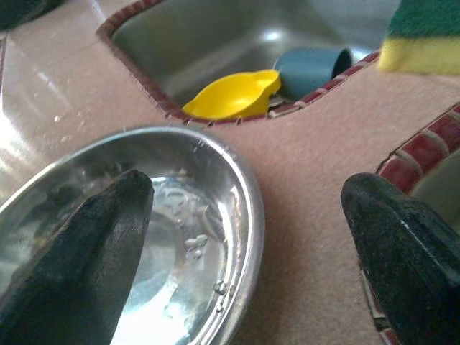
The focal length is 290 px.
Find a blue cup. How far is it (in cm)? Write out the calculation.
Location: (305, 68)
Opposite edges: (281, 81), (344, 48)
Span in the image = √((344 - 281)² + (81 - 48)²) = 71 px
Actual span ≈ 8.5 cm
Depth = focal length · actual span / span in the image = 290 · 8.5 / 71 = 34.7 cm
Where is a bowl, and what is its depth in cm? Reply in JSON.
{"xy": [192, 289], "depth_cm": 12.7}
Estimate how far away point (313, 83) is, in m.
0.36
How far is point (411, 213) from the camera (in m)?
0.07
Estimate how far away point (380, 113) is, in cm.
15.9
